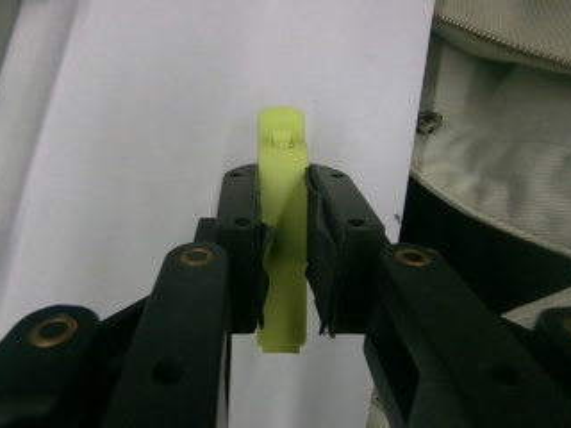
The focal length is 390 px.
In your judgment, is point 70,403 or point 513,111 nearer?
point 70,403

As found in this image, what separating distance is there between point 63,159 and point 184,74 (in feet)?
0.185

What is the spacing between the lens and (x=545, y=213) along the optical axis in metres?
0.161

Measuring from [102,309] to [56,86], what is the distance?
87 mm

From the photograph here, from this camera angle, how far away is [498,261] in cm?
17.7

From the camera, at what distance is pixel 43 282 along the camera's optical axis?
133mm

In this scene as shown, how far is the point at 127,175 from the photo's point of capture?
0.141 m

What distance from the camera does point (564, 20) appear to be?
17.5 cm

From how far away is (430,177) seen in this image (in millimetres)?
190

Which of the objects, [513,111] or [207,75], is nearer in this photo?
[207,75]

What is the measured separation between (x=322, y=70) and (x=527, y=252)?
0.114 meters

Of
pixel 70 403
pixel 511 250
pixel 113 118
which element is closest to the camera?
pixel 70 403

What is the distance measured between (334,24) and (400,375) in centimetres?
13.5

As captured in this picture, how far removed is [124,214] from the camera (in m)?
0.139

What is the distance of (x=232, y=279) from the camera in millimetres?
80

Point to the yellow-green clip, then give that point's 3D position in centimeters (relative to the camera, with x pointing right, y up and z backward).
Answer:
(282, 179), at (-0.1, 0.9, -9.5)

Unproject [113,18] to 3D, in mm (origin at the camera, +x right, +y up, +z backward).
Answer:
(-68, 77, -148)

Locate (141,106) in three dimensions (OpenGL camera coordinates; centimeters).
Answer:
(-5.5, 4.1, -14.4)
